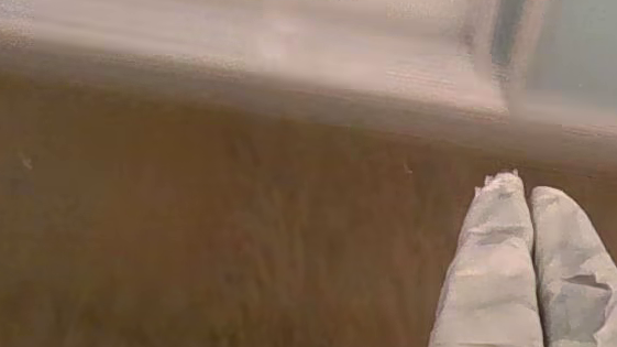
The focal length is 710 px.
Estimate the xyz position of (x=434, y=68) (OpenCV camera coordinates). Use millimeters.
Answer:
(141, -116, 790)

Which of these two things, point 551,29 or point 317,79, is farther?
point 317,79

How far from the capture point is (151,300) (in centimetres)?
76.3

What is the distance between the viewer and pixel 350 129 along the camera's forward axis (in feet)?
2.773

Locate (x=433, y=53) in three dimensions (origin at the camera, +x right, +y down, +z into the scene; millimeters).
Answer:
(142, -134, 801)

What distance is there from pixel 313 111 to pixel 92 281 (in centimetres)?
29.7

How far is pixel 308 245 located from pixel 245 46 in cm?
22.7

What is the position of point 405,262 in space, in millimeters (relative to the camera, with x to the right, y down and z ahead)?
(105, 96, 764)

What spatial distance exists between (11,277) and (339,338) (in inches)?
13.21

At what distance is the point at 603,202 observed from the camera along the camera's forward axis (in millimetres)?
785

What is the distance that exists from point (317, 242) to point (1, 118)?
378mm

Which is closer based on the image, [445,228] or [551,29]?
[551,29]

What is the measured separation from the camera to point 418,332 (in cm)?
72.7

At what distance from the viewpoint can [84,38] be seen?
2.756ft

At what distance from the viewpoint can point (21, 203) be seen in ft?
2.707

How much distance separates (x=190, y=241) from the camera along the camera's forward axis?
791 mm

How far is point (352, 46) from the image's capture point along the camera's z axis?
0.812 m

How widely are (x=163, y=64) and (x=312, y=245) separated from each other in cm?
25.7

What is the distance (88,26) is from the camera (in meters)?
0.844

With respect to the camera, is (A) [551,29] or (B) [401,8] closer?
(A) [551,29]

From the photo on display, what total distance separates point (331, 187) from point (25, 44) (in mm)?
363
